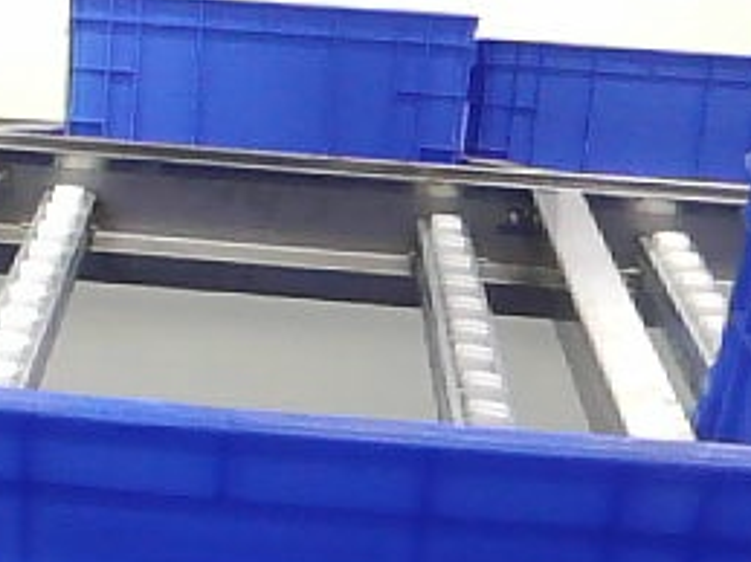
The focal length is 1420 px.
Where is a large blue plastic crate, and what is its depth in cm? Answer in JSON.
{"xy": [192, 70], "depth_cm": 142.4}
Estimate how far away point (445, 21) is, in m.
1.396
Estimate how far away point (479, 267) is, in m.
1.096
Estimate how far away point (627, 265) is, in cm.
106.5
